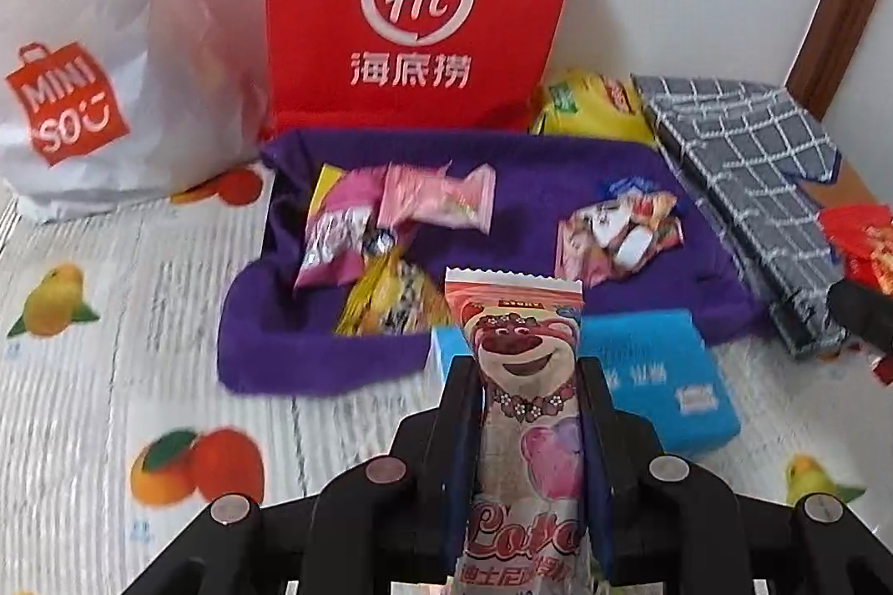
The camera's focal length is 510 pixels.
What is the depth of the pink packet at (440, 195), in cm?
31.8
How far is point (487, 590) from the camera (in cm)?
7.8
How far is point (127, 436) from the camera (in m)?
0.212
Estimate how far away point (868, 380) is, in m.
0.361
